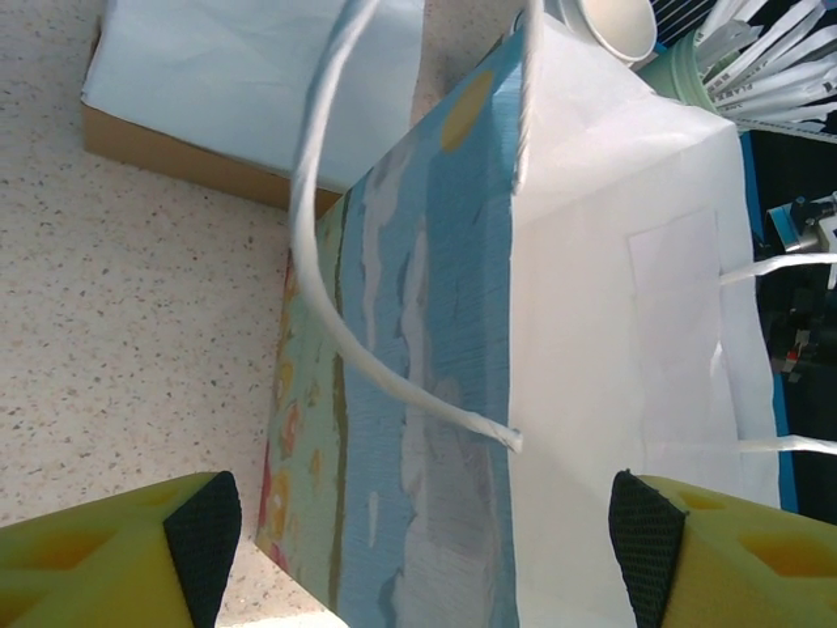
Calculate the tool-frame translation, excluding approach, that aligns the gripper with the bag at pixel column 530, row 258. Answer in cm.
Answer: 6.2 right, 3.6 down
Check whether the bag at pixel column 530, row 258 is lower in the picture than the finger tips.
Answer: no
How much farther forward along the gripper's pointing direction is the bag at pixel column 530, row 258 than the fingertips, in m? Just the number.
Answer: 0.220
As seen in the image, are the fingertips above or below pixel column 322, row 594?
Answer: above
